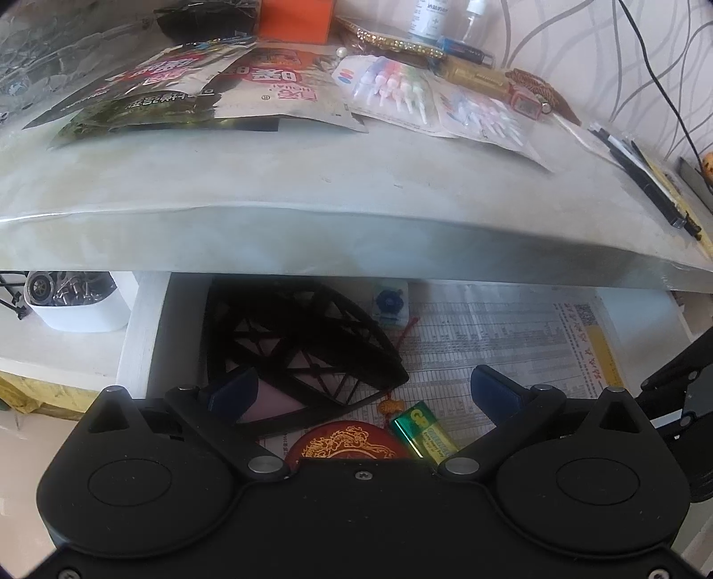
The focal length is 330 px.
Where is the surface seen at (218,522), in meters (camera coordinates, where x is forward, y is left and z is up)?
(0.043, 0.025, -0.040)

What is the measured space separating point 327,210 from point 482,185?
68 mm

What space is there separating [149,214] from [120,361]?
0.221 ft

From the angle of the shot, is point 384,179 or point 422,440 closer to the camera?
point 384,179

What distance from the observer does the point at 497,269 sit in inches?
5.03

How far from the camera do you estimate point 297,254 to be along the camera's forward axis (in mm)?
108

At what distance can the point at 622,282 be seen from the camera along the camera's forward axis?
0.15 meters

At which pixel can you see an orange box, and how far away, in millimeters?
(296, 18), 221 millimeters

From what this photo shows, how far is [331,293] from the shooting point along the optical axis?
23.2cm

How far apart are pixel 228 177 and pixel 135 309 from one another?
0.257 ft

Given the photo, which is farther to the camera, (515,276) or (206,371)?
(206,371)

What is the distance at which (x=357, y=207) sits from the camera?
0.327 feet

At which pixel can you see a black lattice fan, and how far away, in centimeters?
(303, 347), 20.8 centimeters

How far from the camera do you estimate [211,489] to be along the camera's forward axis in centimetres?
5.0

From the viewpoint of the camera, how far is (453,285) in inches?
11.11

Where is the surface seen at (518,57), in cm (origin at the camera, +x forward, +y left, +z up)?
(36.1, -22.7, 33.7)

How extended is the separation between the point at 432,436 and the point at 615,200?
19.3 centimetres

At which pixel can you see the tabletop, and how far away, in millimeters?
(312, 178), 105 millimeters

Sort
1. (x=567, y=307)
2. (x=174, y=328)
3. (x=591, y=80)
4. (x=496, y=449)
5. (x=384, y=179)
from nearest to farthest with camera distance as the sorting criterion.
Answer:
(x=496, y=449), (x=384, y=179), (x=174, y=328), (x=567, y=307), (x=591, y=80)

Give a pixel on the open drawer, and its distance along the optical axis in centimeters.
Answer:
[152, 320], 12.2 centimeters

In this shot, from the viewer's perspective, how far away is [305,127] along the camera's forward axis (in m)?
0.13
